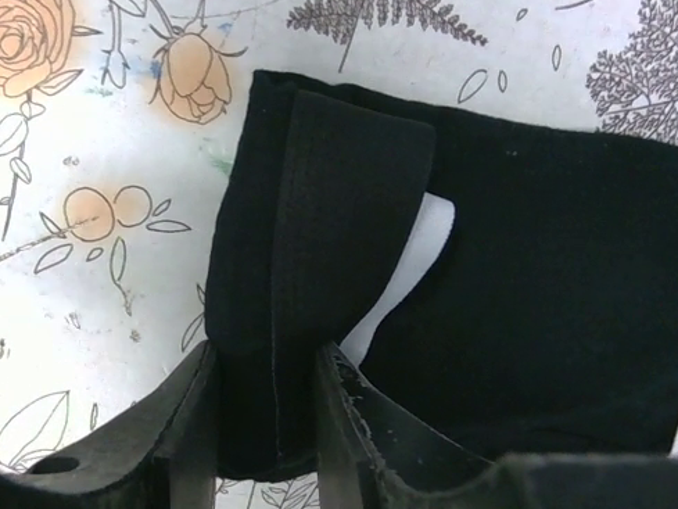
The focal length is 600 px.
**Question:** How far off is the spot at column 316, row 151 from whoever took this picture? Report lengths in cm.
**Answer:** 13.1 centimeters.

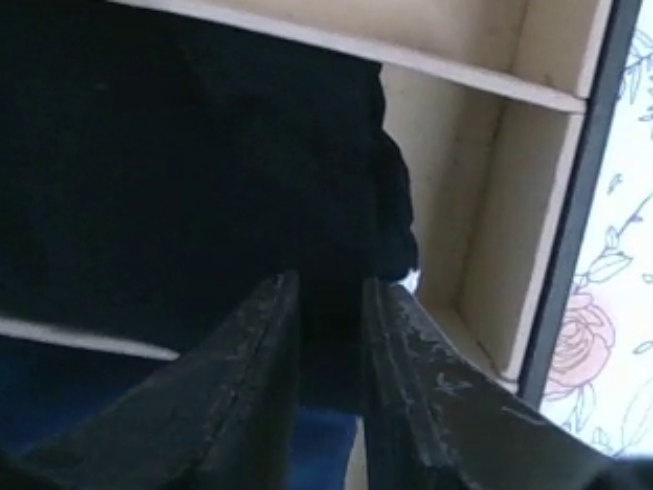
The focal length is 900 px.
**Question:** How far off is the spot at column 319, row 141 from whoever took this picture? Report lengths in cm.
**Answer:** 16.8 centimeters.

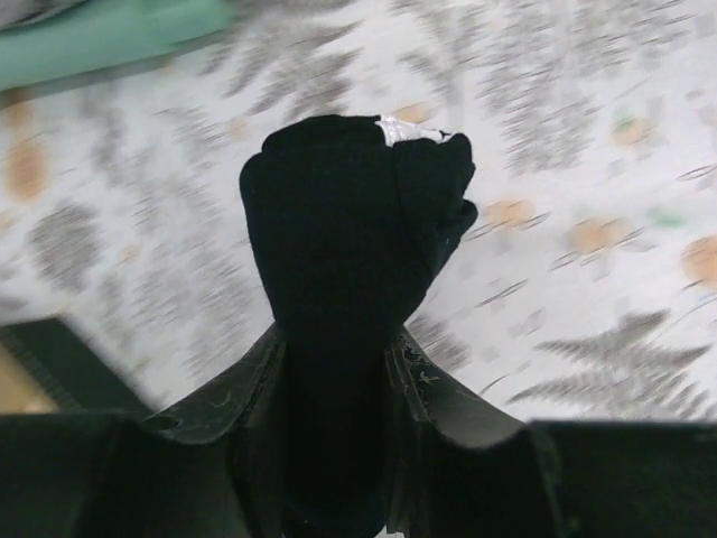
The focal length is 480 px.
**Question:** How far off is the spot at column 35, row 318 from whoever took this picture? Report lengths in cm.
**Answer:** 28.9 centimeters.

